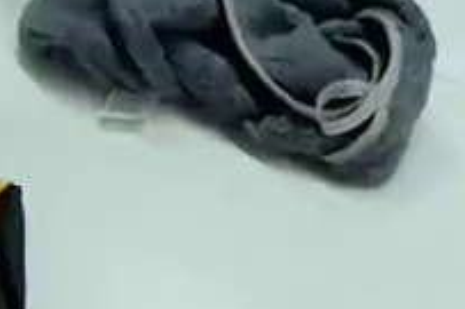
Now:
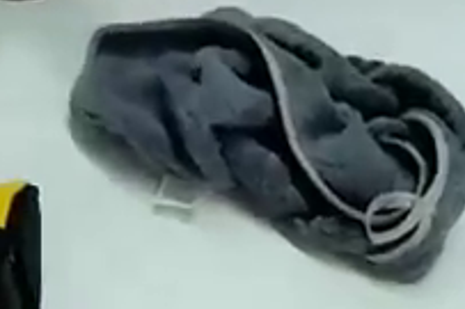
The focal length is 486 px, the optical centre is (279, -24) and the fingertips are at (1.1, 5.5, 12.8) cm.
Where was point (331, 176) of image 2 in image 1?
[279, 72]
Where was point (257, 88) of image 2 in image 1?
out of view
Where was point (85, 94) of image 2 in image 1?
[32, 16]
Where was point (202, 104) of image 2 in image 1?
[143, 3]
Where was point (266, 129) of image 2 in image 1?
[212, 31]
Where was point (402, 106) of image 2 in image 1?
[354, 8]
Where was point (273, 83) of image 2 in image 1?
out of view
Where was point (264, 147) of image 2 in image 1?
[210, 50]
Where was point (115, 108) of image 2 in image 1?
[60, 22]
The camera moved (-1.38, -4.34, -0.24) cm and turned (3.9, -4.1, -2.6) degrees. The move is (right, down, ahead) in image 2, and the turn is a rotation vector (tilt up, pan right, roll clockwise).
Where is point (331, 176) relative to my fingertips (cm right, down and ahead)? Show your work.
Match in image 1: (279, 72)
Lens distortion: too large to triangulate
Estimated depth ≈ 25.9 cm
Right of the camera ≈ 2.9 cm
Down from the camera ≈ 11.4 cm
Offset = (right, down, depth) - fingertips = (2.9, 11.4, 25.9) - (1.1, 5.5, 12.8) = (1.8, 5.9, 13.1) cm
Between the fingers? no
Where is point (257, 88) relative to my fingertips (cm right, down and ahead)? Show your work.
Match in image 1: out of view, so can't triangulate
Estimated depth ≈ 30.8 cm
Right of the camera = (x - centre x) × depth / focal length = (257 - 279) × 30.8 / 486 = -1.4 cm
Down from the camera = (y - centre y) × depth / focal length = (88 - (-24)) × 30.8 / 486 = 7.1 cm
Offset = (right, down, depth) - fingertips = (-1.4, 7.1, 30.8) - (1.1, 5.5, 12.8) = (-2.5, 1.6, 18.0) cm
Between the fingers? no
